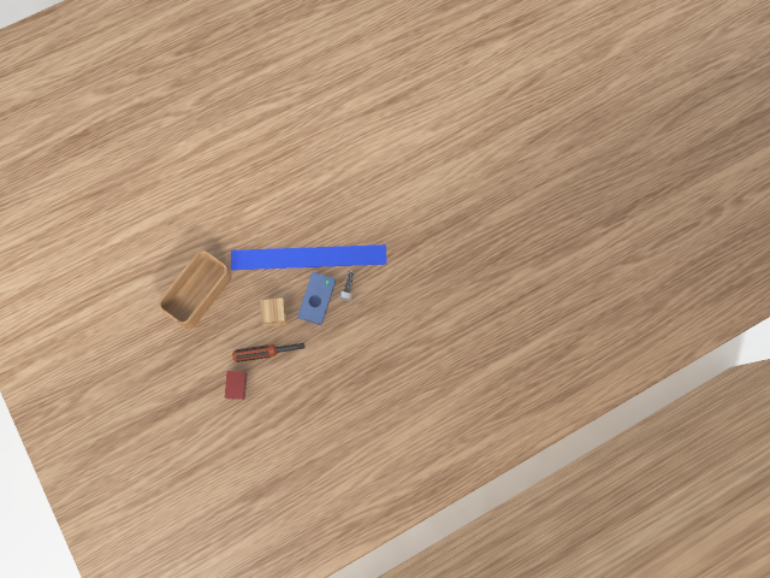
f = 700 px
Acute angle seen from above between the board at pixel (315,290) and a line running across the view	73 degrees
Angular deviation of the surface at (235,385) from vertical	90 degrees
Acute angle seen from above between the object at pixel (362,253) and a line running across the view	3 degrees
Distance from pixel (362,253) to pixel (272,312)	16.0 centimetres
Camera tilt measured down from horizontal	77 degrees
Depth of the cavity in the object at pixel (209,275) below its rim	3.4 centimetres
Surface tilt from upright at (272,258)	90 degrees
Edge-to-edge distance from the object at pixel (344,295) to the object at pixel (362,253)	1.2 centimetres
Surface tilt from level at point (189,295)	0 degrees
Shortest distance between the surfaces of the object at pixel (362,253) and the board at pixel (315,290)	1.1 centimetres
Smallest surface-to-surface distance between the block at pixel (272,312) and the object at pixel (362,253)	5.1 centimetres
